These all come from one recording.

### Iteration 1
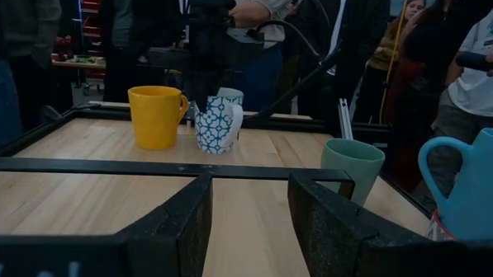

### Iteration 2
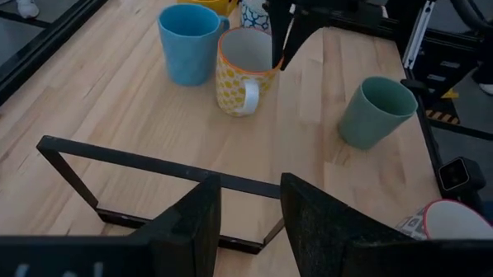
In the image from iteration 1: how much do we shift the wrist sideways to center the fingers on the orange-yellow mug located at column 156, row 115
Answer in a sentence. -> It's 14.5cm left.
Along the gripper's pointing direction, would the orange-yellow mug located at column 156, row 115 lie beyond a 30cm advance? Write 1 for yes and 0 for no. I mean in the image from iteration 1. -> 1
